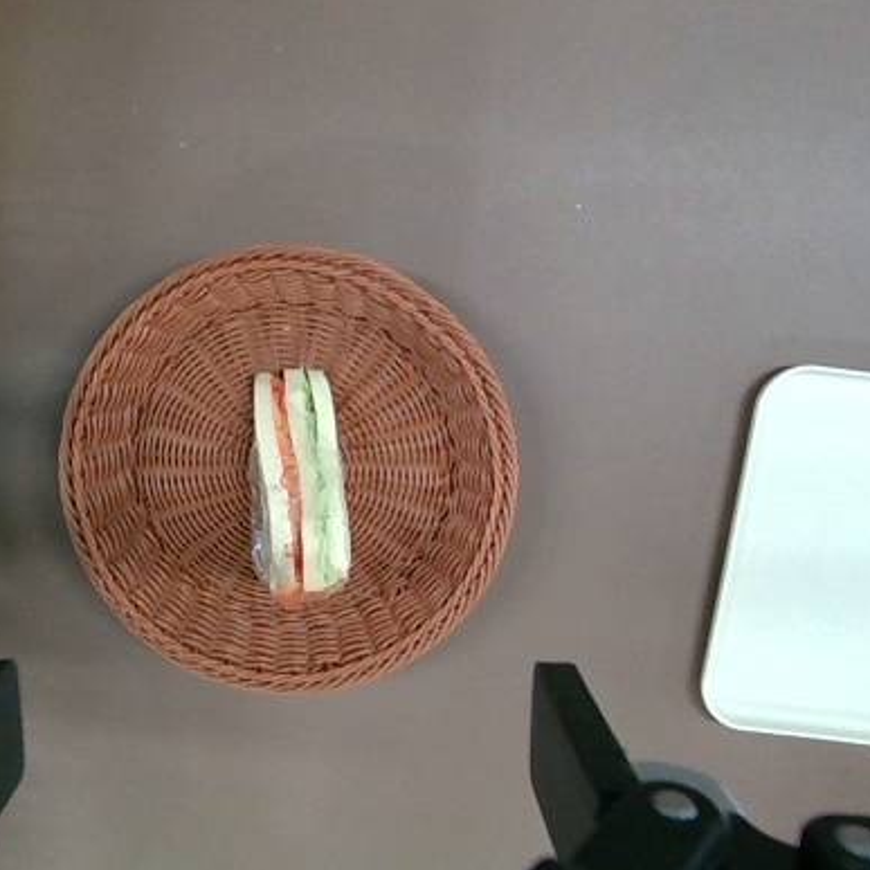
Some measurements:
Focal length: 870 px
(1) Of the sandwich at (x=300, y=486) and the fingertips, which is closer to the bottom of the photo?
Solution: the fingertips
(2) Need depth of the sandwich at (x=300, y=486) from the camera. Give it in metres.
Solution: 0.516 m
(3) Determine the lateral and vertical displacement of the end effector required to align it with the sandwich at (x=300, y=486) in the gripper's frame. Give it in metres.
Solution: left: 0.014 m; down: 0.059 m
